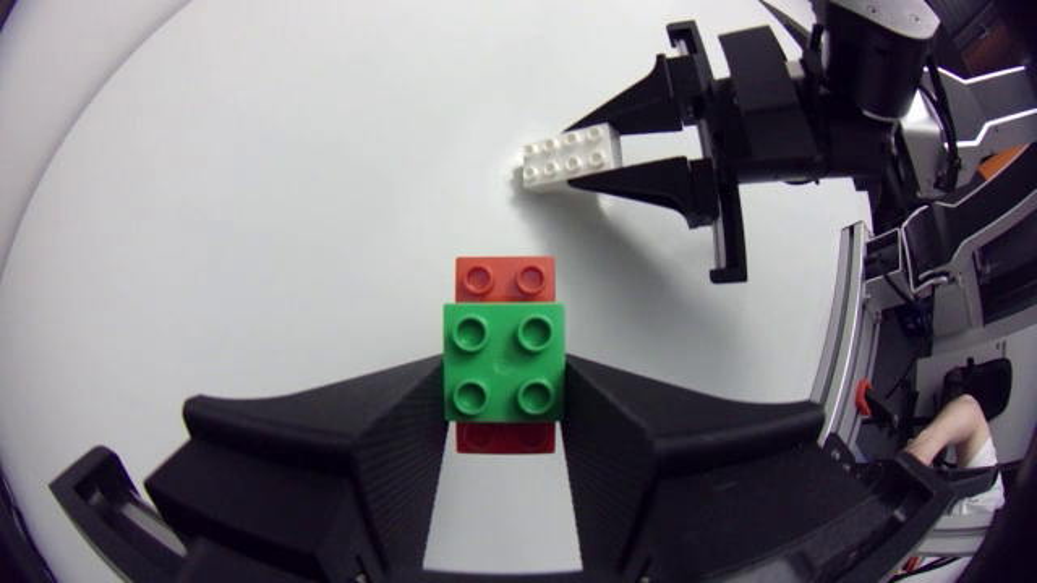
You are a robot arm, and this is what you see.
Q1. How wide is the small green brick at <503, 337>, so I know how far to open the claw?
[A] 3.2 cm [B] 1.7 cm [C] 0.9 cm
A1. A

